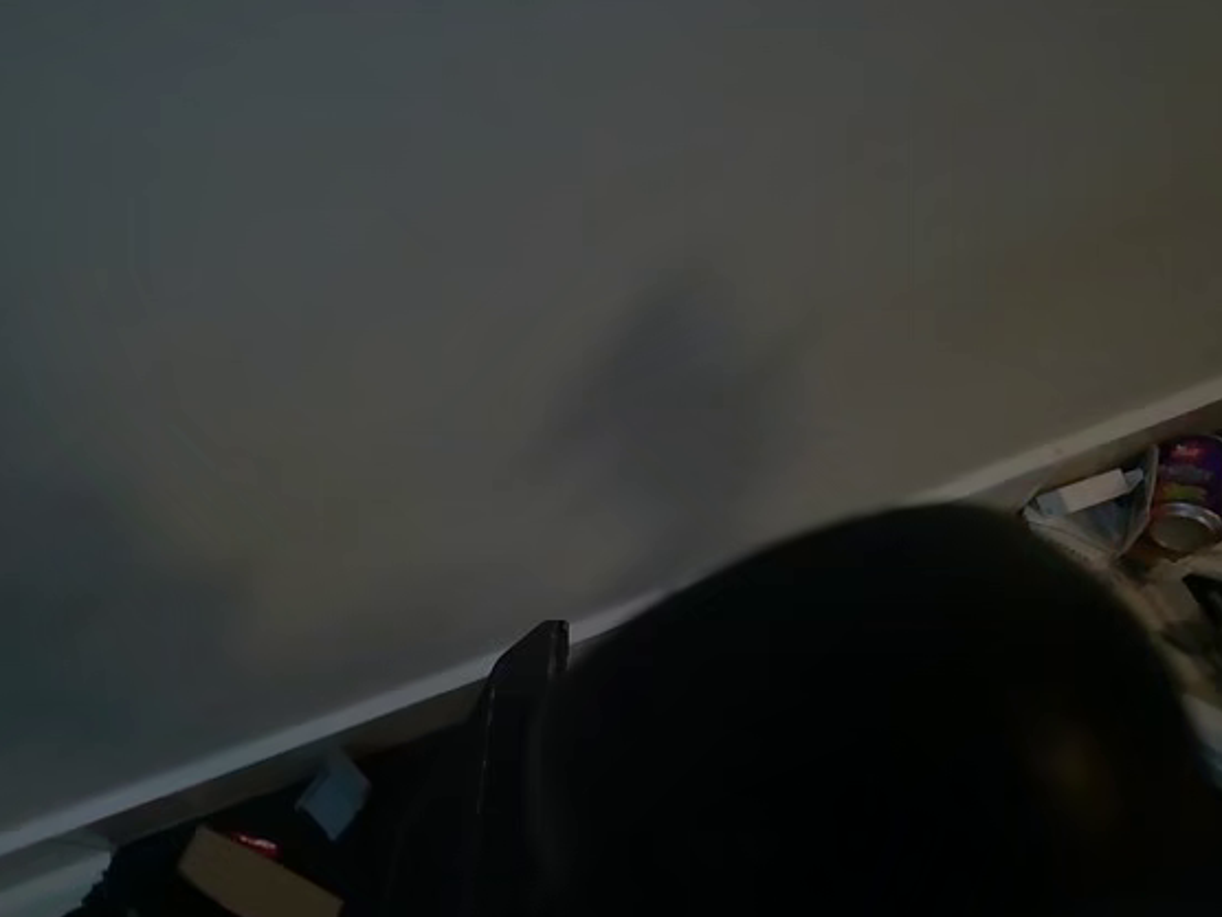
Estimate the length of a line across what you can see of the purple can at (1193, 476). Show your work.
True size ≈ 9.9 cm
Endpoints: (1184, 553), (1199, 435)
Size in the image = √((1199 − 1184)² + (553 − 435)²) = 119 px
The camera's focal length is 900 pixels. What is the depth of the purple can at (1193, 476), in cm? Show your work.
Depth = focal length × true size / size in the image = 900 × 9.9 / 119 = 74.9 cm
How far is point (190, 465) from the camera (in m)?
0.35
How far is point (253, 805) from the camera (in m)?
0.68
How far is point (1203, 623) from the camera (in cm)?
70.9
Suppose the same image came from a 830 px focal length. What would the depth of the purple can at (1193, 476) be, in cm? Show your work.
Depth = focal length × true size / size in the image = 830 × 9.9 / 119 = 69.1 cm
